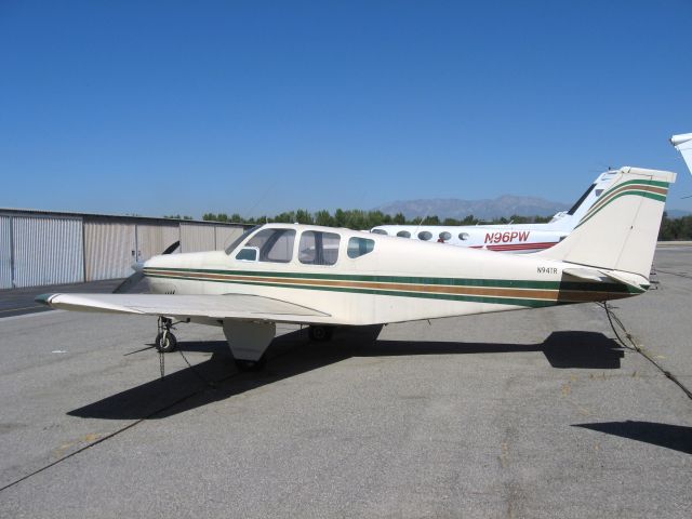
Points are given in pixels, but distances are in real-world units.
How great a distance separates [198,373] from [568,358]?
17.0 feet

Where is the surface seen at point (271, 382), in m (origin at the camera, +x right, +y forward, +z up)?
(-0.94, 7.04, -1.55)

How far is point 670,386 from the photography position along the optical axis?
20.9ft

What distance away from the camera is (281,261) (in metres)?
8.23

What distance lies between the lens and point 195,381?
709cm

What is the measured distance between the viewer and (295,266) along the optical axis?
8148 mm

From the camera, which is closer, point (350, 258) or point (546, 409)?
point (546, 409)

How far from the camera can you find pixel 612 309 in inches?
523

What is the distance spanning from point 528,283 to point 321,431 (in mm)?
3934

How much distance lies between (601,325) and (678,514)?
8087mm

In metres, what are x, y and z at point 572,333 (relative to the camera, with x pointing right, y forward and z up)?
(4.13, 10.16, -1.35)

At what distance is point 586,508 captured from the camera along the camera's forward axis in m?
3.61

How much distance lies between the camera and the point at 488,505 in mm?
3672

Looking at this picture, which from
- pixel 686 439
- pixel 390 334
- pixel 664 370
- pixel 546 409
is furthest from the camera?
pixel 390 334

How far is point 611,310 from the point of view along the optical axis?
42.9 ft

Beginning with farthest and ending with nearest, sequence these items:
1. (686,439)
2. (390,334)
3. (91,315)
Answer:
(91,315) → (390,334) → (686,439)

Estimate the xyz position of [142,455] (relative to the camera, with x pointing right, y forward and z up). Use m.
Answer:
(-1.71, 4.67, -1.65)

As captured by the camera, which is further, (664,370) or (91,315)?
(91,315)

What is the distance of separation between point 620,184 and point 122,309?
648 cm

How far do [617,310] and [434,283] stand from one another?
7.40m

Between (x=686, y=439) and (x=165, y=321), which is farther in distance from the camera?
(x=165, y=321)

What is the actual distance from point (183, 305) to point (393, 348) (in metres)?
3.70

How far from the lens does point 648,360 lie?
305 inches
